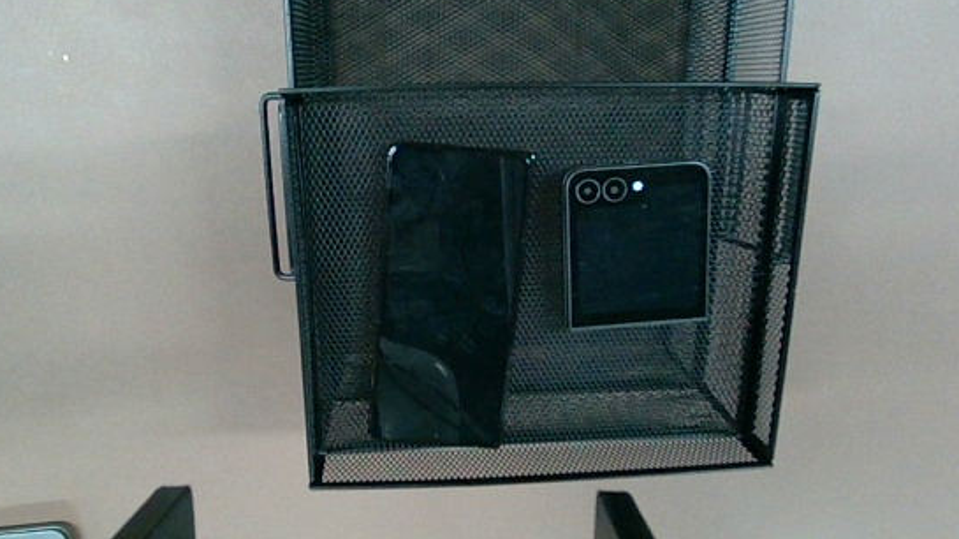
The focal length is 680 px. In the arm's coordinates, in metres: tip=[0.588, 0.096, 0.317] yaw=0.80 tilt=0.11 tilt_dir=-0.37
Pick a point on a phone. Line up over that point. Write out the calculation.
Phone: pixel (454, 199)
Spot straight below the gripper: (403, 301)
Gap right in the image ≈ 0.025 m
Gap up in the image ≈ 0.051 m
Image right, in the arm's axes = (cos(yaw), sin(yaw)) = (cos(0.80), sin(0.80)) = (0.697, 0.717)
Image up, in the arm's axes = (-sin(yaw), cos(yaw)) = (-0.717, 0.697)
Move = gap right × image right + gap up × image up = 0.025 × (0.697, 0.717) + 0.051 × (-0.717, 0.697) = (-0.019, 0.053) m
New position = tip + move = (0.588, 0.096) + (-0.019, 0.053) = (0.569, 0.149) m
Length of the move = √((-0.019)² + 0.053²) = 0.056 m
Lined up to begin with (within 0.02 m)? 0.056 ≥ 0.02, so no
